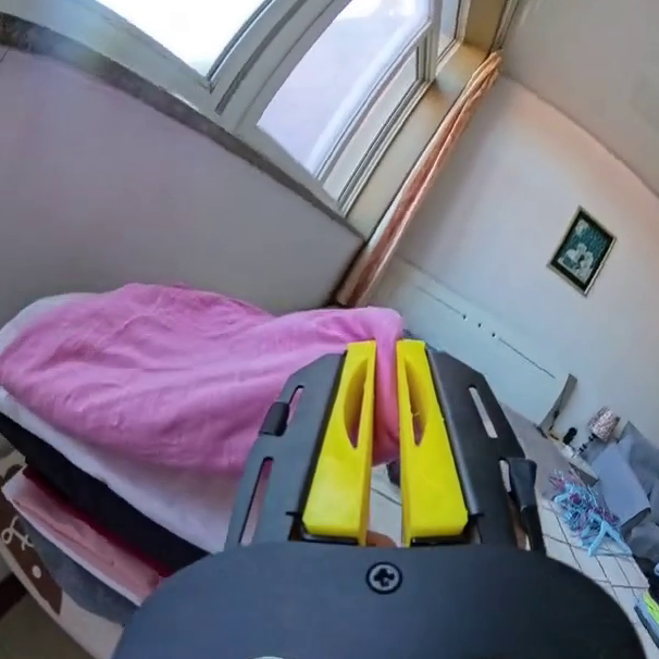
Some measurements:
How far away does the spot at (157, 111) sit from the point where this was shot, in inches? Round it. 17 inches
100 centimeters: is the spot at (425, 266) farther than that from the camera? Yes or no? yes
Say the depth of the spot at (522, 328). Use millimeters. 2545 millimeters
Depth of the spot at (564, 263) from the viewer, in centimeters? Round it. 236 centimeters
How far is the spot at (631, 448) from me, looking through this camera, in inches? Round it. 78 inches
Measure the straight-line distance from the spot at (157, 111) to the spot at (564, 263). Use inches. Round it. 127 inches
